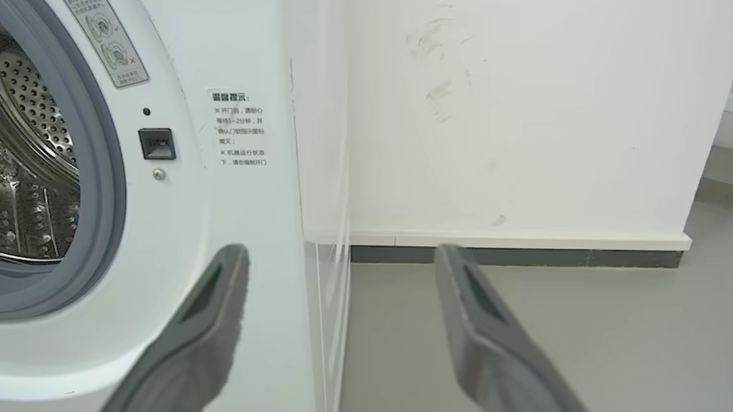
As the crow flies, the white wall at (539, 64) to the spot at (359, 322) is 56.3 centimetres.
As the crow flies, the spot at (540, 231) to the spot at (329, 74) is 68.0 centimetres.
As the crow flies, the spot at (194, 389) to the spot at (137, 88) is 28.0 centimetres.
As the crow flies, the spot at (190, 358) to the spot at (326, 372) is 42.0 centimetres.
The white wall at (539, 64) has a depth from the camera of 86.3 centimetres.
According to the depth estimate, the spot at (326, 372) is 47.2 centimetres from the camera.
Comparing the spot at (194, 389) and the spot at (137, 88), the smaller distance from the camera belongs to the spot at (194, 389).
